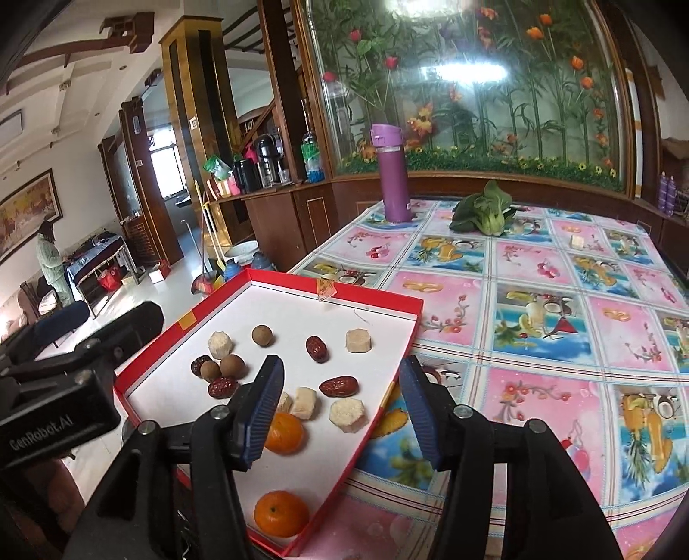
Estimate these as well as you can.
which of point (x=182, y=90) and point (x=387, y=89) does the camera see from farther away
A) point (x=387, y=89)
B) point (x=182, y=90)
B
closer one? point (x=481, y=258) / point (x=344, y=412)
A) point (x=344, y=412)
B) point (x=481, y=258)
A
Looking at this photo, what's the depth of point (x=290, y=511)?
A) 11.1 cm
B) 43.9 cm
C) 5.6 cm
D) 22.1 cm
A
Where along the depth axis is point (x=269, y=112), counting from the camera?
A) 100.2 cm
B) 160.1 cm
B
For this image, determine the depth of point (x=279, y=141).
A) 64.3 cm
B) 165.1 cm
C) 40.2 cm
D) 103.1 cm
B
